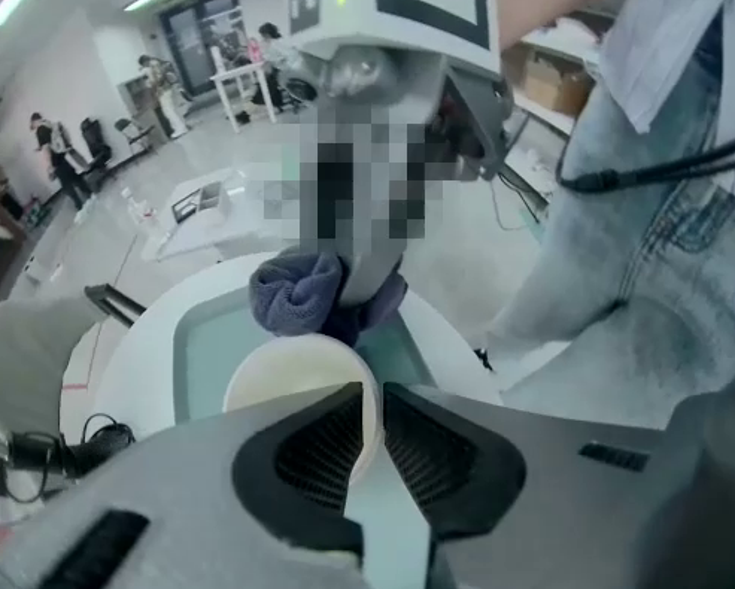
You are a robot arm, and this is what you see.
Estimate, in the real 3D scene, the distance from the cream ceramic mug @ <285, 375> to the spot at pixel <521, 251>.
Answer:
Roughly 148.6 centimetres in a straight line.
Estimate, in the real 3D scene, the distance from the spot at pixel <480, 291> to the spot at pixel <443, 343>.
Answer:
Roughly 100.4 centimetres in a straight line.
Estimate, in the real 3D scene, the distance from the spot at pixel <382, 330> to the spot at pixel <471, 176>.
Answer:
Roughly 15.1 centimetres in a straight line.
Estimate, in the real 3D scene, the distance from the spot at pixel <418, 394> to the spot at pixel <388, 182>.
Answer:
Roughly 9.4 centimetres in a straight line.
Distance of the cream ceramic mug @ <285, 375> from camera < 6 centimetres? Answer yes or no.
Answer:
no
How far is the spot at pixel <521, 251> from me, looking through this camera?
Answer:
The spot at pixel <521, 251> sits about 119.8 centimetres away.
